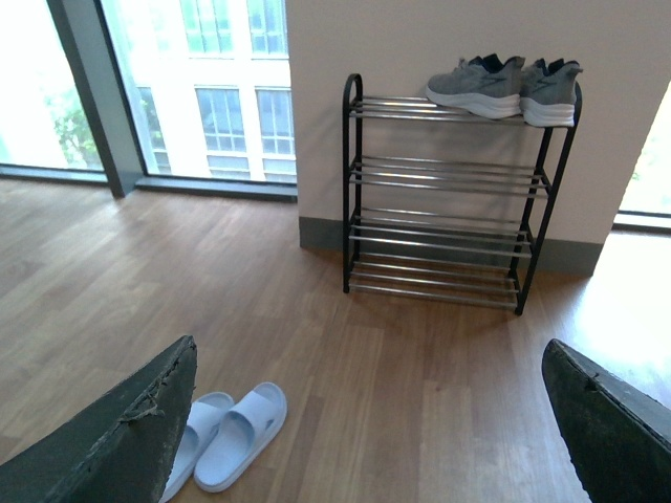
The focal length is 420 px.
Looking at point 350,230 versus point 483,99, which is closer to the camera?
point 483,99

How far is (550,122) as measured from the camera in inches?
30.11

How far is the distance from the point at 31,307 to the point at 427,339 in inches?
41.58

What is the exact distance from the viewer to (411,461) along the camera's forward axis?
29.82 inches

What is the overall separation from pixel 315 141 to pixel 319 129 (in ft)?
0.133

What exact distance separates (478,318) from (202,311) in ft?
2.351

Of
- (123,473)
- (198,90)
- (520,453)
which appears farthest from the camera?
(198,90)

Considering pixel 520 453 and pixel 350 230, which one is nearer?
pixel 520 453

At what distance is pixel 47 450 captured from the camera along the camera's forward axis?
0.207ft

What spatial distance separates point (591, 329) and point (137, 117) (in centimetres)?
184.1

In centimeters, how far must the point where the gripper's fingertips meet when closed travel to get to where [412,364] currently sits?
88.5

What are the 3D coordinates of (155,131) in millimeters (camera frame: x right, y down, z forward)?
(-818, -567, 1883)

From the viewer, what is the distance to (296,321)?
3.482 feet

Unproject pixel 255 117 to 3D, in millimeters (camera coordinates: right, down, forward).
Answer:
(-342, -588, 1767)

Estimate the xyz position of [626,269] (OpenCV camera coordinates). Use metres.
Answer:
(0.884, 0.041, 1.260)

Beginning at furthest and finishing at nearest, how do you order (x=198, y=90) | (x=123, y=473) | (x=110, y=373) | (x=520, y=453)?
1. (x=198, y=90)
2. (x=110, y=373)
3. (x=520, y=453)
4. (x=123, y=473)

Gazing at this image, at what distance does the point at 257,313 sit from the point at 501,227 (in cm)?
76.8

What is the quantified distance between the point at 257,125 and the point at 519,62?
1.221m

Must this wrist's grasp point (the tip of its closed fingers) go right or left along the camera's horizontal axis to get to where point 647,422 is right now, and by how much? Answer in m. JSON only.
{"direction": "right", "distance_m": 0.045}

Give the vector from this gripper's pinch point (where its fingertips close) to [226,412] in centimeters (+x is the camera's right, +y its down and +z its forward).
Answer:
(-21.7, 27.7, 69.8)

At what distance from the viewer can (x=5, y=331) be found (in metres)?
1.051

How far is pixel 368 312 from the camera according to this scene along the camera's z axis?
1.085 meters

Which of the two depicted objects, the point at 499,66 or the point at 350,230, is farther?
the point at 350,230

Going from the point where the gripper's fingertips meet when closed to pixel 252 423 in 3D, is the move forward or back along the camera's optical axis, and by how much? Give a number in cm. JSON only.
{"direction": "forward", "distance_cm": 67.8}

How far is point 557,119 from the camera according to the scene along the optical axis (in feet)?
2.496

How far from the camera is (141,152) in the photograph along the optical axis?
1.830 m

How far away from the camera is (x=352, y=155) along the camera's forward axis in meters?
1.214
